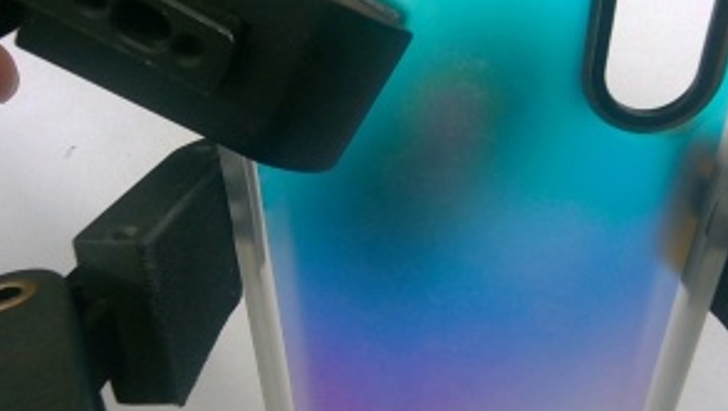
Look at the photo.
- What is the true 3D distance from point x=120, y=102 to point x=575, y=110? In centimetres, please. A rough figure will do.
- 32 centimetres
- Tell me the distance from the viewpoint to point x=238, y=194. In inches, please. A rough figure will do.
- 3 inches
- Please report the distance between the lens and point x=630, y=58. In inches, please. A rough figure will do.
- 11 inches
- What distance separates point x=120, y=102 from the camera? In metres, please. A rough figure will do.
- 0.33 metres
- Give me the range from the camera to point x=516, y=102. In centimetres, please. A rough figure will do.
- 7 centimetres
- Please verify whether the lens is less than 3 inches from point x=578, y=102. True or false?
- true
